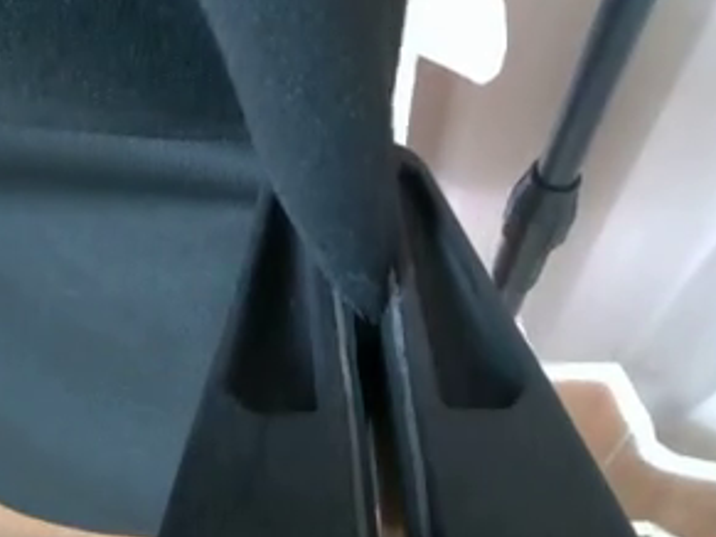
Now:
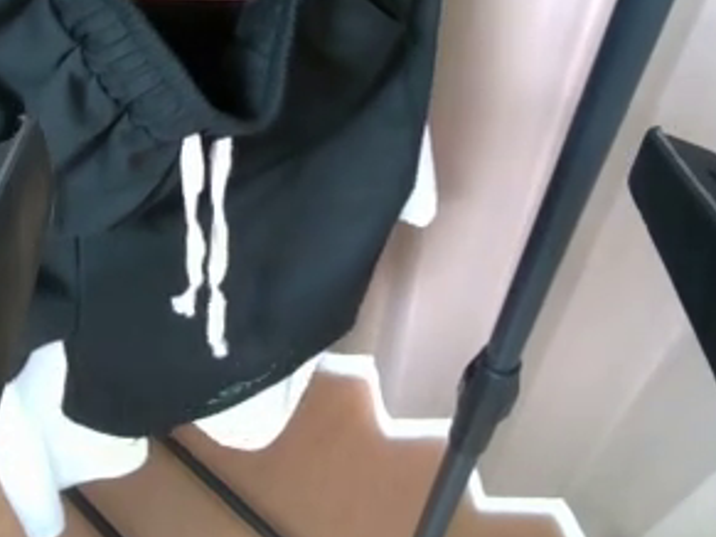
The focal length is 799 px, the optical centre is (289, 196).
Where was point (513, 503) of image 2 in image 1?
[567, 369]
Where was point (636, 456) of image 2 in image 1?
[700, 321]
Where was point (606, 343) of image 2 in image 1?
[677, 197]
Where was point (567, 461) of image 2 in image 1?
[625, 326]
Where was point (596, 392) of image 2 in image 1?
[662, 252]
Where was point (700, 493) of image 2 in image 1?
out of view
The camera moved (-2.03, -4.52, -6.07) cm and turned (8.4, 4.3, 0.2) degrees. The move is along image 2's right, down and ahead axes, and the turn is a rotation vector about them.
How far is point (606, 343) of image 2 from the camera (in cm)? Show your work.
Match in image 1: (677, 197)
Lens distortion: small
Without the rotation = (677, 197) rotated by (-8.4, -4.3, -0.2) degrees = (609, 312)
Parallax in y = 312 − 343 = -31 px
Pixels from centre = 312 − 196 = 116 px
Depth = (focal length × move down − pixels from centre × move ahead) / parallax = (799 × (-4.52) − 116 × (-6.07)) / (-31) = (-3611.48 − (-704.12)) / (-31) = -2907.36 / (-31) = 93.8 cm
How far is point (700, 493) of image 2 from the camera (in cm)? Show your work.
Match in image 1: out of view, so can't triangulate
Depth ≈ 95.1 cm
